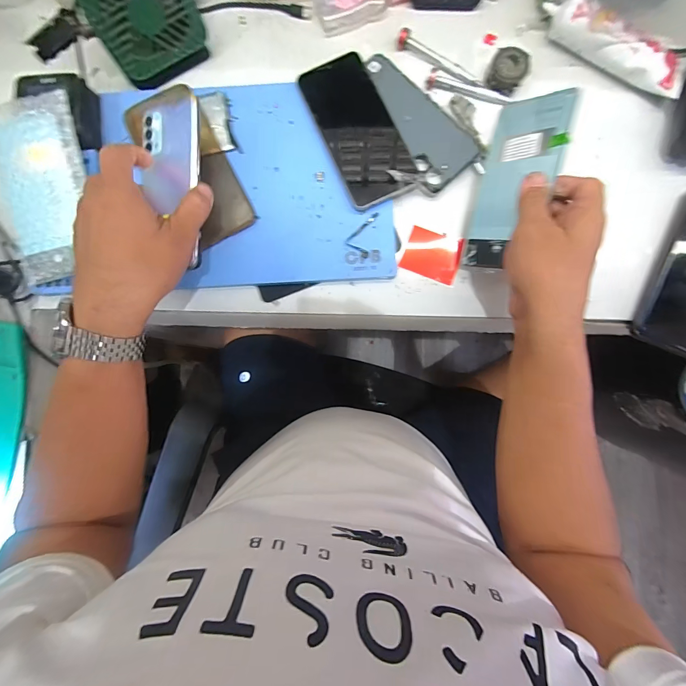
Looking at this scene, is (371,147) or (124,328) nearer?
(124,328)

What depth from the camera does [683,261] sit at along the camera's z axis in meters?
0.353

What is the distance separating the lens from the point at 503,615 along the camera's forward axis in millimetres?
206

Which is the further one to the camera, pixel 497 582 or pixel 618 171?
pixel 618 171

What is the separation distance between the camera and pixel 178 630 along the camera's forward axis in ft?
0.557

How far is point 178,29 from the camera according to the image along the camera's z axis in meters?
0.363

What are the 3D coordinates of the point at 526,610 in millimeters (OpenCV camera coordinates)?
(111, 162, 217)

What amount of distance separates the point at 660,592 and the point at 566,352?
1248mm

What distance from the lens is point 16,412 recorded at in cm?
36.9

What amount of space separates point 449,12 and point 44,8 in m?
0.458

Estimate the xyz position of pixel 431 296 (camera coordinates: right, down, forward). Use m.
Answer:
(0.092, -0.048, 0.374)

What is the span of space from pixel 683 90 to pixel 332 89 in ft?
1.192

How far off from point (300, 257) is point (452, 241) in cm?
16.1

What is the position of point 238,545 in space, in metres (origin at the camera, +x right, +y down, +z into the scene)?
(-0.066, 0.127, 0.224)

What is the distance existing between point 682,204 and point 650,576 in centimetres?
117.8

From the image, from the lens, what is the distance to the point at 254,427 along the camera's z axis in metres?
0.595

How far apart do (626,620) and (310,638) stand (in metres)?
0.243

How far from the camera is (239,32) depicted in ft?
1.341

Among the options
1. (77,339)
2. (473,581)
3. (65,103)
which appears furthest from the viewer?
(65,103)

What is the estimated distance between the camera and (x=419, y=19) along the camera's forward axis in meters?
0.402

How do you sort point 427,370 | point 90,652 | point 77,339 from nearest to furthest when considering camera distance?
point 90,652 → point 77,339 → point 427,370

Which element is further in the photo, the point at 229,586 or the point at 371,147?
the point at 371,147

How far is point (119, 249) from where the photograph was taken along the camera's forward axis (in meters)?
0.265
